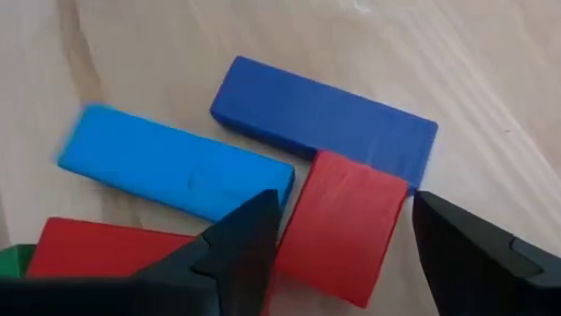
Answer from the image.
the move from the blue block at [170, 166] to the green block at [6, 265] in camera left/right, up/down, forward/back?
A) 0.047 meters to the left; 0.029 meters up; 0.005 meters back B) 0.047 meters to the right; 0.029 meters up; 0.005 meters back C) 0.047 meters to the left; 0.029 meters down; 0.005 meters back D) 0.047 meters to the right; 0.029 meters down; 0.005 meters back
C)
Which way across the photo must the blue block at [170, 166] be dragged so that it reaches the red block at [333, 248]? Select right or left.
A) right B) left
A)
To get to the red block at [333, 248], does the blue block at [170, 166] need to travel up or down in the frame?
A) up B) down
B)
